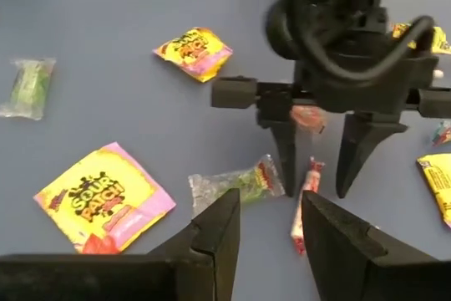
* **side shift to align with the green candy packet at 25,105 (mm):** left 218
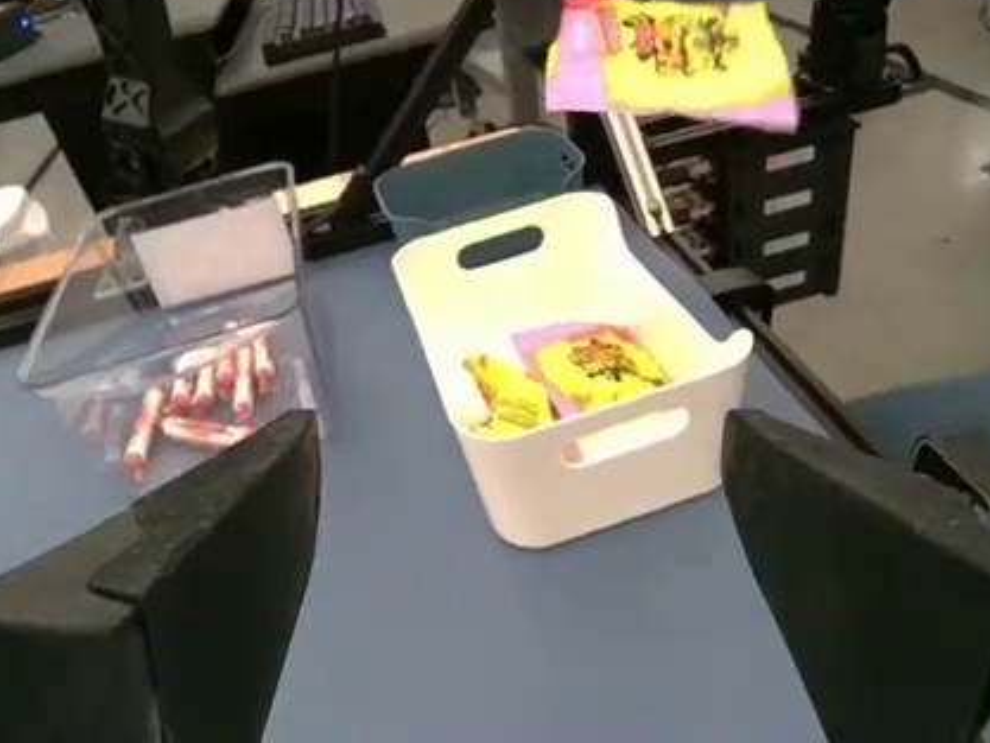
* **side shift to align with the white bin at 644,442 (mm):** right 73
